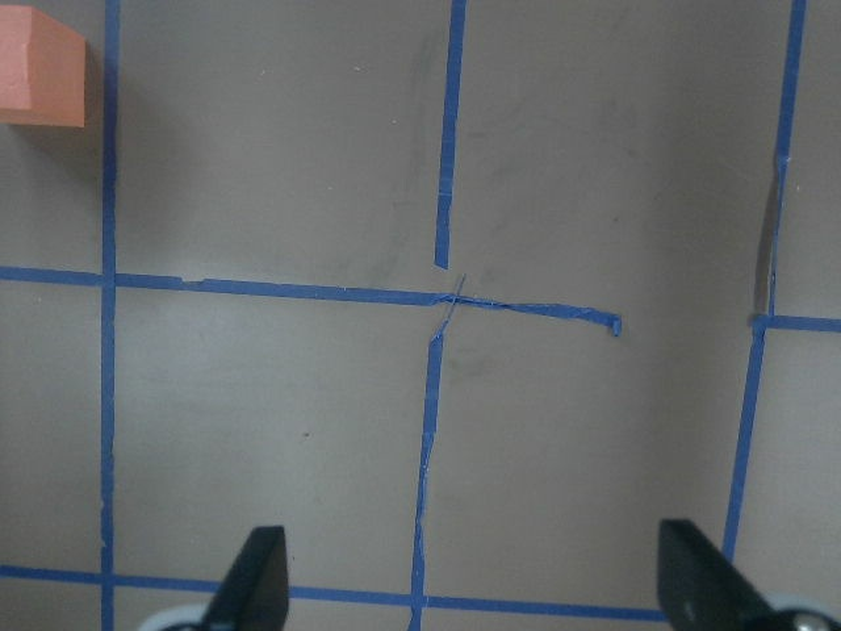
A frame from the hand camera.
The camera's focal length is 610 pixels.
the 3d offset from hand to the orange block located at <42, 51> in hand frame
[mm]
Left: 256 millimeters, up: 202 millimeters, forward: 244 millimeters.
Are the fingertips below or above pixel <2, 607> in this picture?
Above.
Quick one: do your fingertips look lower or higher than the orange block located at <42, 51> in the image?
Lower.
